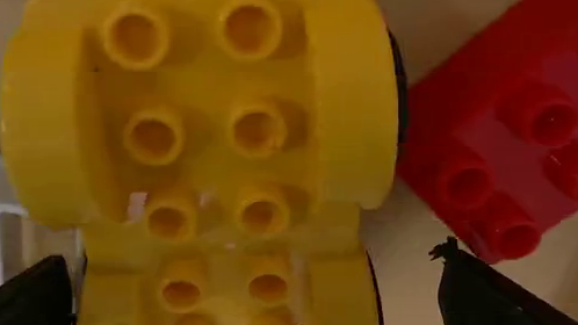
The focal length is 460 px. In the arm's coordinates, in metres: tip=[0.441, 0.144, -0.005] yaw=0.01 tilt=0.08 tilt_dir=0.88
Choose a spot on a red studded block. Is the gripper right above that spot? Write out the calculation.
Red studded block: pixel (534, 115)
Where the gripper would land: (257, 277)
Error right in the image ≈ 0.044 m
Error up in the image ≈ 0.040 m
Image right, in the arm's axes = (cos(yaw), sin(yaw)) = (cos(0.01), sin(0.01)) = (1.000, 0.010)
Image up, in the arm's axes = (-sin(yaw), cos(yaw)) = (-0.010, 1.000)
Move = error right × image right + error up × image up = 0.044 × (1.000, 0.010) + 0.040 × (-0.010, 1.000) = (0.044, 0.040) m
Target = tip + move = (0.441, 0.144) + (0.044, 0.040) = (0.485, 0.184) m
Length of the move = √(0.044² + 0.040²) = 0.059 m
Lined up (within 0.02 m)? 0.059 ≥ 0.02, so no
